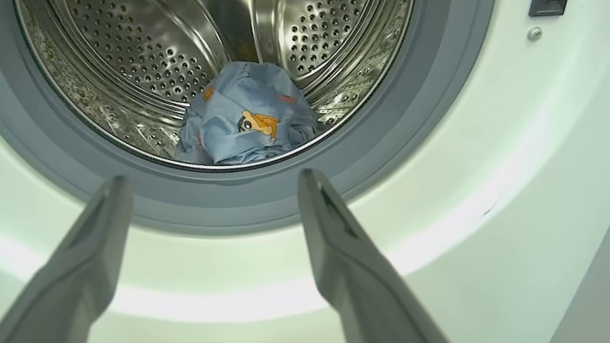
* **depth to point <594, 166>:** 31.1 centimetres
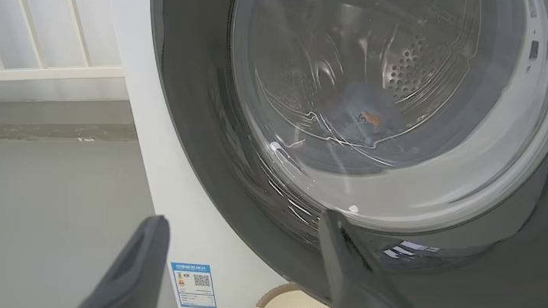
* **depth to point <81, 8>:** 109.6 centimetres
